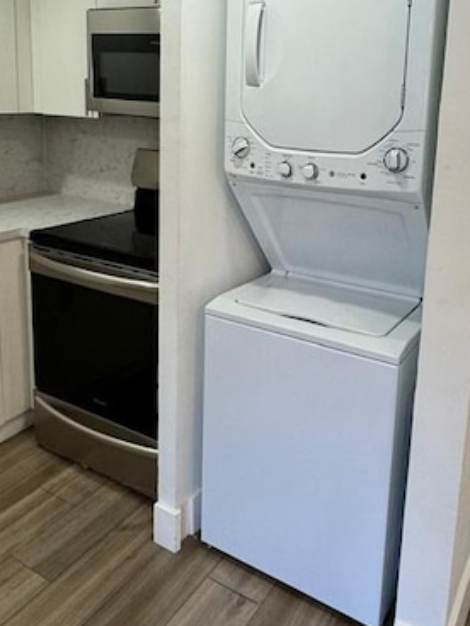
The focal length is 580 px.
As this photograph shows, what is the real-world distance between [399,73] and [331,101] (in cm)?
20

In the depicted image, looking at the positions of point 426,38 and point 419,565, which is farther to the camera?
point 419,565

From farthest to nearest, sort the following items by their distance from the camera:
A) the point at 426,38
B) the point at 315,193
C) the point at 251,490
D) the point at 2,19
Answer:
the point at 2,19, the point at 251,490, the point at 315,193, the point at 426,38

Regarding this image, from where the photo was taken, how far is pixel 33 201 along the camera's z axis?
3.03 metres

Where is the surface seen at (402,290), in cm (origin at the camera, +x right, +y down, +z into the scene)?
(53, -9, 181)

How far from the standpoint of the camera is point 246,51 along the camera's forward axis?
1.53 m

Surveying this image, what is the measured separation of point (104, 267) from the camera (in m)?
2.15

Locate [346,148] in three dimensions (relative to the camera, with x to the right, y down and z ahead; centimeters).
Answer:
(30, -45, 146)

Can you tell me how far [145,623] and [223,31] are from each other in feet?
5.87

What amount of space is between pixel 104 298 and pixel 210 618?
1061 millimetres

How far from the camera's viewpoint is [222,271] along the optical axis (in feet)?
6.58

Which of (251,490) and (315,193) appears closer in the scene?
(315,193)

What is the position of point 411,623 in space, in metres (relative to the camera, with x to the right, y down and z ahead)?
(0.47, 0.78, 1.69)

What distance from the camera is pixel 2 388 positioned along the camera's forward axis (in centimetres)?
258

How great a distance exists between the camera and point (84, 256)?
221cm

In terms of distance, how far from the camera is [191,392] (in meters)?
2.04

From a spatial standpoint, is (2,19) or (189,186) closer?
(189,186)

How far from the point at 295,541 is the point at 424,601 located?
40 cm

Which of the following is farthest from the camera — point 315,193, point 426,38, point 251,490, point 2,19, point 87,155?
point 87,155

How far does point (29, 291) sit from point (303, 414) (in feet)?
4.51

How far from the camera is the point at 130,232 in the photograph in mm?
2374

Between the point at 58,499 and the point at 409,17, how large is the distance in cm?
208

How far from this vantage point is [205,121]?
1.74 metres
